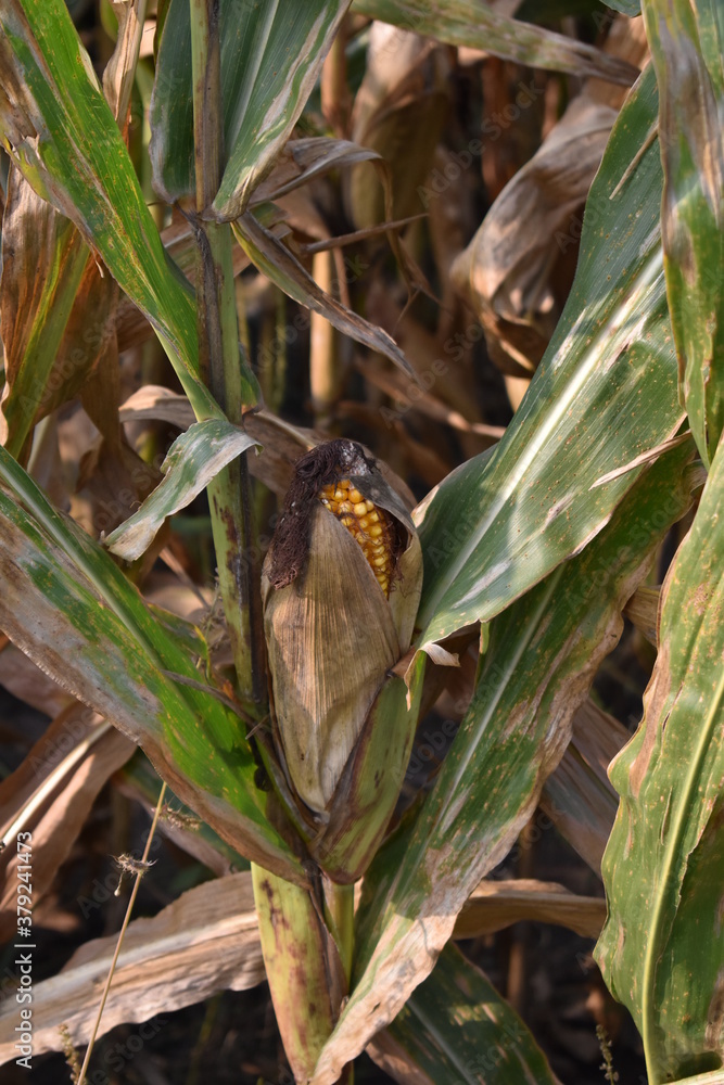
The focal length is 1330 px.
the corn husk at pixel [344, 673] z-depth - 66.3 centimeters.
the corn cob at pixel [364, 526] depth value - 65.8 centimeters.
depth reading for pixel [377, 683] - 67.4 centimeters.
camera range to the green corn leaf at pixel [566, 409] - 70.1 centimeters.
pixel [403, 702] distance from lens - 69.3 centimeters.
pixel [2, 562] z-depth - 63.7 centimeters.
range the green corn leaf at pixel [566, 409] to pixel [377, 683] - 17.5 centimeters.
